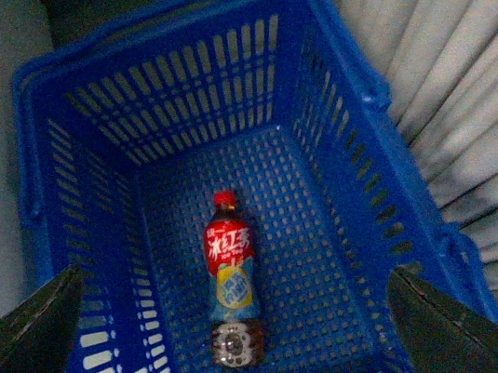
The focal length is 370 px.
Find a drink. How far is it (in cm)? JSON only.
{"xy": [229, 281], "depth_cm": 46.1}
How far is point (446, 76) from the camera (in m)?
0.35
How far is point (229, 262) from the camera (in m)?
0.47
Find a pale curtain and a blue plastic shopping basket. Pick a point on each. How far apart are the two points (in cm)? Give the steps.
Pale curtain: pixel (443, 73), depth ≈ 35.2 cm
Blue plastic shopping basket: pixel (341, 91), depth ≈ 33.5 cm
Gap in the image plane ≈ 10.8 cm
Depth gap = 35.2 − 33.5 = 1.7 cm
Distance = √(gap in the image plane² + depth gap²) = √(10.8² + 1.7²) = 10.9 cm
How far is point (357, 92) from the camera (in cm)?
30.5
